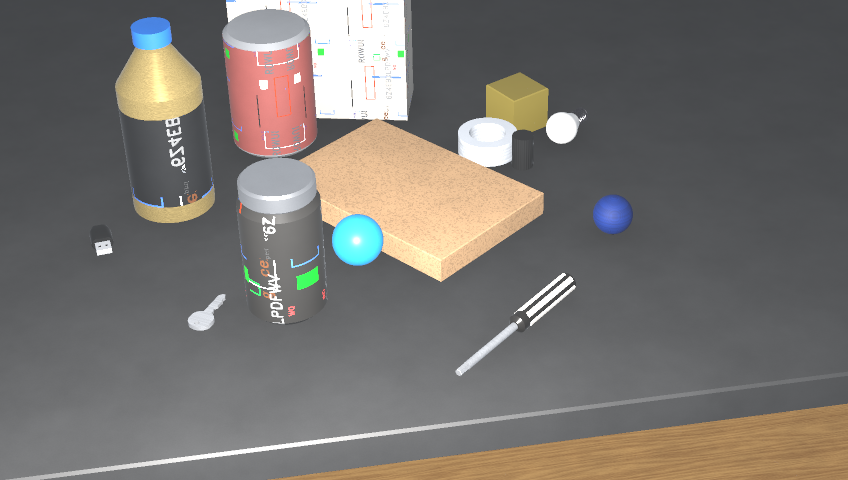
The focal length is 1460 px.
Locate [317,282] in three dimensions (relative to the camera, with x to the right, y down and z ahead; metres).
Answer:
(-0.077, 0.031, 1.057)

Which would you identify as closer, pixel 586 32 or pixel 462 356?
pixel 462 356

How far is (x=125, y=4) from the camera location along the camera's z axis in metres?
1.526

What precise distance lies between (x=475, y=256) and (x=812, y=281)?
0.256 meters

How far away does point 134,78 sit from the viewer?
3.687 ft

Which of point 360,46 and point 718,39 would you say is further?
point 718,39

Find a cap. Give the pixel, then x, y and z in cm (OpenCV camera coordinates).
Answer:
[522, 149], at (8.3, -7.6, 122.8)

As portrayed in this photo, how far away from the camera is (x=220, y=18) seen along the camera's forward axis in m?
1.493

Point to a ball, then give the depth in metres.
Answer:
(613,214), 1.137 metres

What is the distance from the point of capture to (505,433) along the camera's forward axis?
989 mm

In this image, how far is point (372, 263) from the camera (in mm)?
1132

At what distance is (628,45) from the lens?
1.426m

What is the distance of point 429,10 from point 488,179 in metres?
0.364

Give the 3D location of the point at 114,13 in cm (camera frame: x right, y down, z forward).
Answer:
(-32.0, -23.4, 150.8)

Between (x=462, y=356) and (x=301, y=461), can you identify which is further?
(x=462, y=356)

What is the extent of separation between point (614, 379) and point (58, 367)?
1.287 feet

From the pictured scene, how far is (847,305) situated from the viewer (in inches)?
42.34

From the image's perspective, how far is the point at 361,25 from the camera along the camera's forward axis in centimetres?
126.2

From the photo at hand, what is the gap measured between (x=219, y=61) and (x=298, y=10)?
0.182 meters
